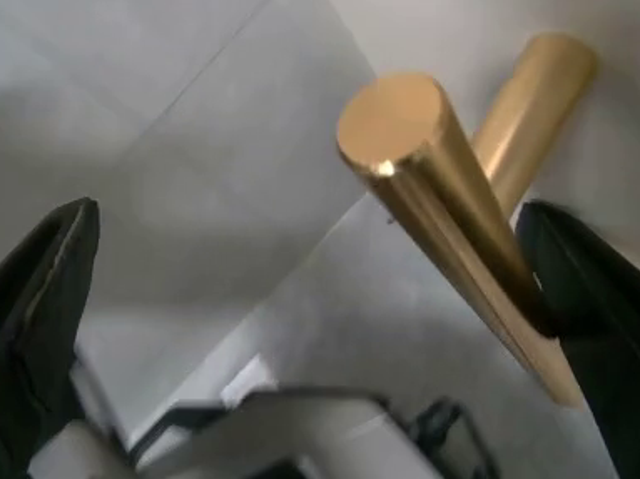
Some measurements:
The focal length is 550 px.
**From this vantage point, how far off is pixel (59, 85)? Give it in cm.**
approximately 49.9 centimetres

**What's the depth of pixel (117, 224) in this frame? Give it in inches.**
approximately 25.5 inches

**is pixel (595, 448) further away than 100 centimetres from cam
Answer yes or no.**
no

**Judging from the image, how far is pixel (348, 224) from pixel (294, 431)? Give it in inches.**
approximately 15.0 inches

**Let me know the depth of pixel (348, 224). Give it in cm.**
approximately 86.9 centimetres

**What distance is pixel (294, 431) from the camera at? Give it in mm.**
approximately 568 millimetres

